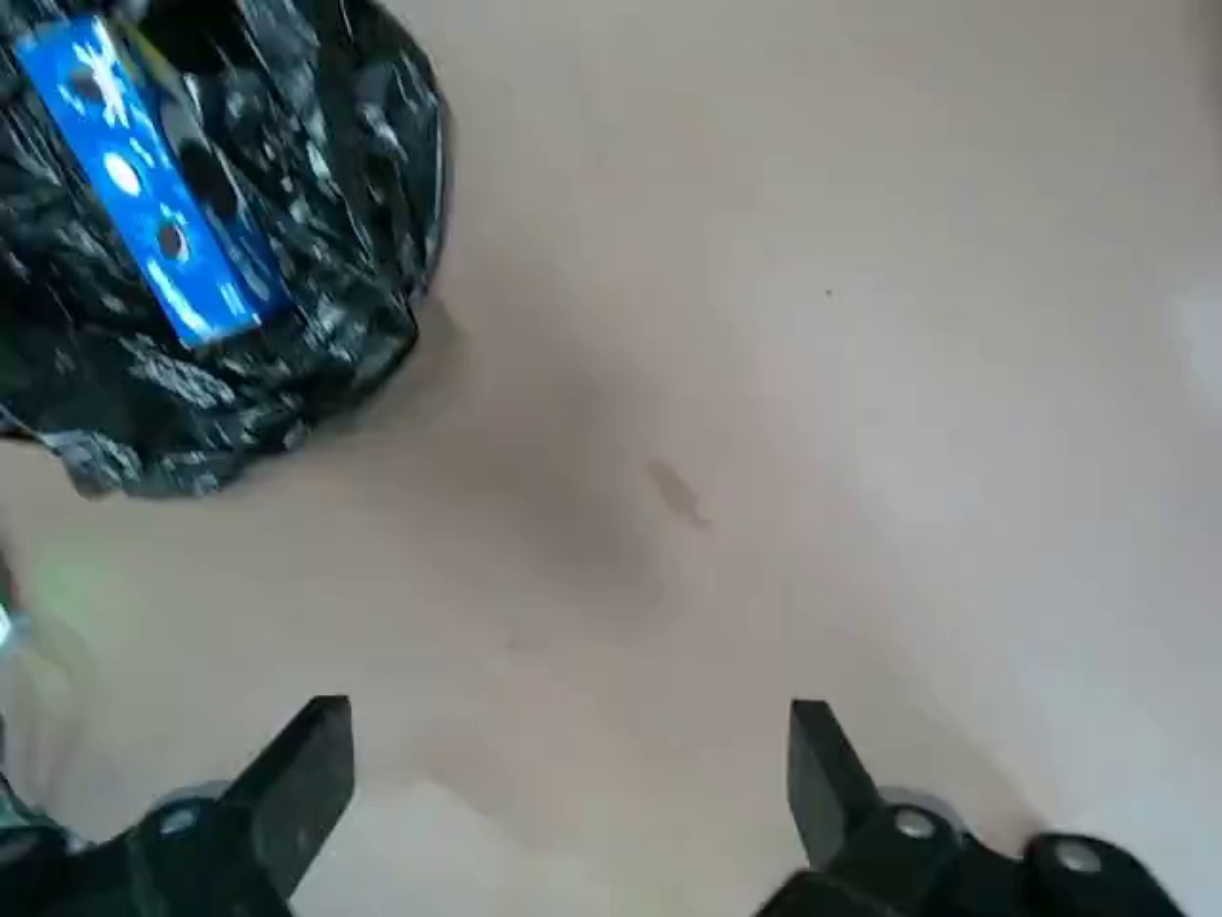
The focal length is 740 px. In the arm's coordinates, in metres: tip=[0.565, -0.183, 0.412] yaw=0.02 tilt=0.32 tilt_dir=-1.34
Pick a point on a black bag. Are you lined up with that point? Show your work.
Black bag: at (289, 325)
Where the gripper would land: (570, 294)
Offset right in the picture: about -0.194 m
Offset up in the picture: about -0.014 m
Picture right, in the arm's axes = (cos(yaw), sin(yaw)) = (cos(0.02), sin(0.02)) = (1.000, 0.020)
Picture up, in the arm's axes = (-sin(yaw), cos(yaw)) = (-0.020, 1.000)
Move = offset right * picture right + offset up * picture up = -0.194 * (1.000, 0.020) + (-0.014) * (-0.020, 1.000) = (-0.194, -0.018) m
Target = tip + move = (0.565, -0.183) + (-0.194, -0.018) = (0.371, -0.201) m
Distance to move = sqrt((-0.194)^2 + (-0.018)^2) = 0.195 m
Lined up (within 0.02 m)? 0.195 >= 0.02, so no
